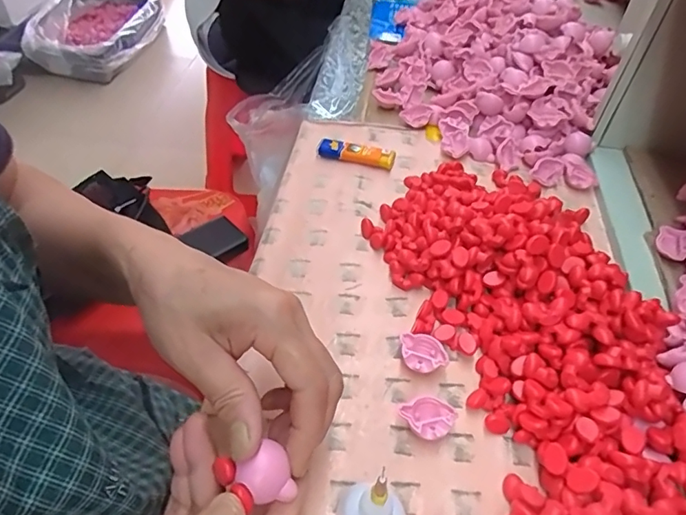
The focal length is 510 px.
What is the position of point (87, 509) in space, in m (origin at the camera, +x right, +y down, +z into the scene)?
(-0.122, 0.120, 0.242)

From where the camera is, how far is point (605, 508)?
0.906 ft

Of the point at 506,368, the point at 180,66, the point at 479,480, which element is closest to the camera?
the point at 479,480

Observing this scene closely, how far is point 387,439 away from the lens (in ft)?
1.09

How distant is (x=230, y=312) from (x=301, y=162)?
0.31 m

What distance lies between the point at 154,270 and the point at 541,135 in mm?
438

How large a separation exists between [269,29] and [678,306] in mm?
905

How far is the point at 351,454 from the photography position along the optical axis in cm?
32.3

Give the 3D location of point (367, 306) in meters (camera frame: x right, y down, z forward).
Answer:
(0.019, 0.038, 0.403)

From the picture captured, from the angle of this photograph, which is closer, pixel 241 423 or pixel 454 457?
pixel 241 423

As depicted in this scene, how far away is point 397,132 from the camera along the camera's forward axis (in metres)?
0.57

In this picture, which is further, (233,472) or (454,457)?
(454,457)

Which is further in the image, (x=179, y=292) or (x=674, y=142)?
(x=674, y=142)

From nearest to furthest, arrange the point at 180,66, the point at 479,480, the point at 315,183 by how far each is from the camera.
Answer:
the point at 479,480, the point at 315,183, the point at 180,66

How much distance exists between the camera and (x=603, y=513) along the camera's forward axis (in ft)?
0.90

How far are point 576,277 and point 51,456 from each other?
0.34 meters

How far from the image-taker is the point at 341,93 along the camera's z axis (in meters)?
0.64

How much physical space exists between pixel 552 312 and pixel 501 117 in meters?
0.29

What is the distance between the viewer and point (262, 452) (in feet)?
0.82

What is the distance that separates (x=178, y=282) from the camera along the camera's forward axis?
10.43 inches

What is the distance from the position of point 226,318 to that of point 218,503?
0.09 m

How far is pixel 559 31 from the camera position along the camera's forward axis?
60.2cm

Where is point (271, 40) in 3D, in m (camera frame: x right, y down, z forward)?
(-0.146, -0.440, 1.030)
